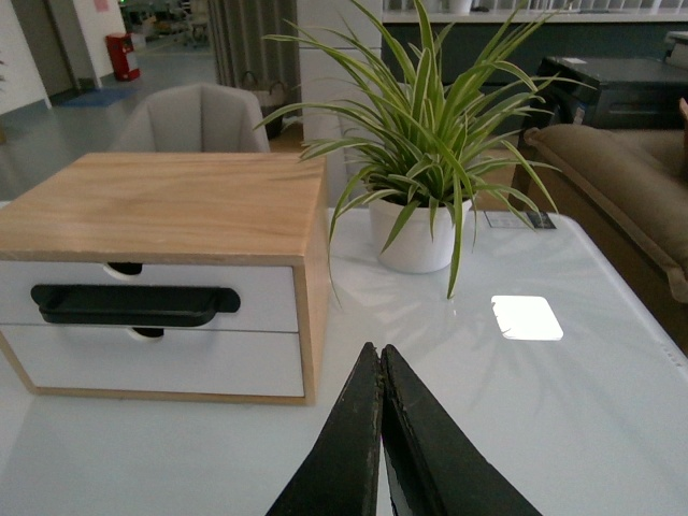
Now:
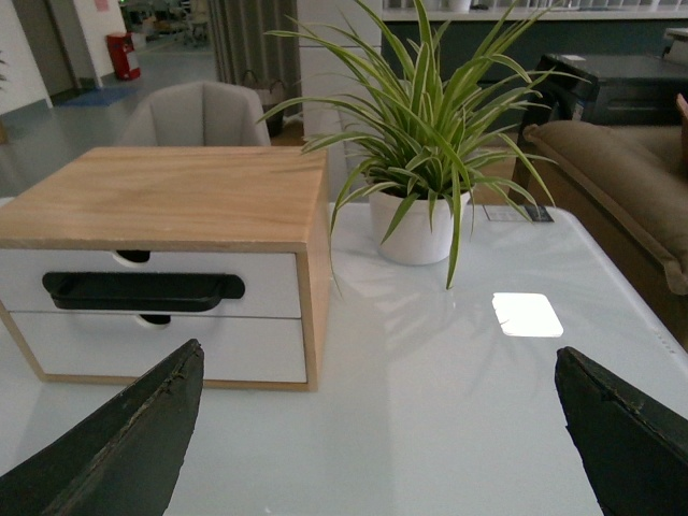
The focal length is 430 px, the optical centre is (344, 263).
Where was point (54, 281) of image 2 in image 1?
[43, 293]
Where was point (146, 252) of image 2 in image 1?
[138, 264]
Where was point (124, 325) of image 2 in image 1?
[116, 338]
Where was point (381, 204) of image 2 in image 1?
[381, 212]
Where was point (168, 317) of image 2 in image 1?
[161, 331]
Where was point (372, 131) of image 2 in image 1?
[372, 137]
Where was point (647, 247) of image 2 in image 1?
[650, 254]
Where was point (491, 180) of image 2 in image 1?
[493, 187]
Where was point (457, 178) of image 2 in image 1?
[458, 186]
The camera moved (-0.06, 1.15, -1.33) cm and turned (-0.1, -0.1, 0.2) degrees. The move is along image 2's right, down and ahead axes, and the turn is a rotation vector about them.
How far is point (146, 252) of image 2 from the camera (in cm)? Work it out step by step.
In image 1: (138, 264)
Lens distortion: small
With the camera's turn undone = (138, 264) rotated by (0.1, 0.1, -0.2) degrees = (139, 264)
Shift in y = 264 - 252 = 12 px
Pixels from centre = 264 - 263 = 1 px
Depth = (focal length * move down - pixels from centre * move ahead) / shift = (430 * 1.15 - 1 * (-1.33)) / 12 = (494.5 - (-1.33)) / 12 = 495.83 / 12 = 41.3 cm
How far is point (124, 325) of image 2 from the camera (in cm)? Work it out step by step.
In image 1: (116, 338)
Lens distortion: small
With the camera's turn undone = (116, 338) rotated by (0.1, 0.1, -0.2) degrees = (117, 338)
Shift in y = 338 - 325 = 13 px
Pixels from centre = 338 - 263 = 75 px
Depth = (focal length * move down - pixels from centre * move ahead) / shift = (430 * 1.15 - 75 * (-1.33)) / 13 = (494.5 - (-99.75)) / 13 = 594.25 / 13 = 45.7 cm
